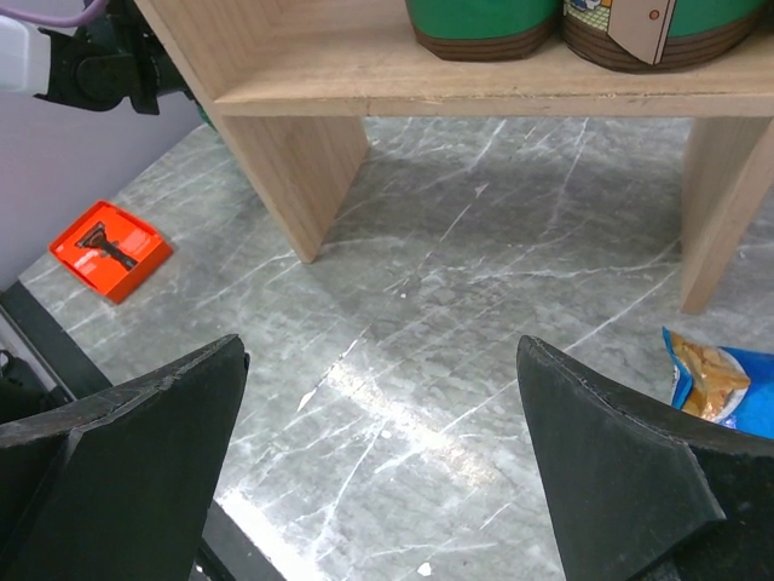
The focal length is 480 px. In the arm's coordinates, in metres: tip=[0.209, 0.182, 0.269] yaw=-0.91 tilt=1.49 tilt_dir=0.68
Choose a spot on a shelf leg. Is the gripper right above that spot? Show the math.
Shelf leg: pixel (729, 151)
Where the gripper would land: (479, 510)
Gap right in the picture ≈ 0.206 m
Gap up in the picture ≈ 0.195 m
Picture right, in the arm's axes = (cos(yaw), sin(yaw)) = (cos(-0.91), sin(-0.91)) = (0.614, -0.790)
Picture up, in the arm's axes = (-sin(yaw), cos(yaw)) = (0.790, 0.614)
Move = gap right × picture right + gap up × picture up = 0.206 × (0.614, -0.790) + 0.195 × (0.790, 0.614) = (0.281, -0.043) m
Target = tip + move = (0.209, 0.182) + (0.281, -0.043) = (0.490, 0.139) m
Length of the move = √(0.281² + (-0.043)²) = 0.284 m
Lined up (within 0.02 m)? 0.284 ≥ 0.02, so no
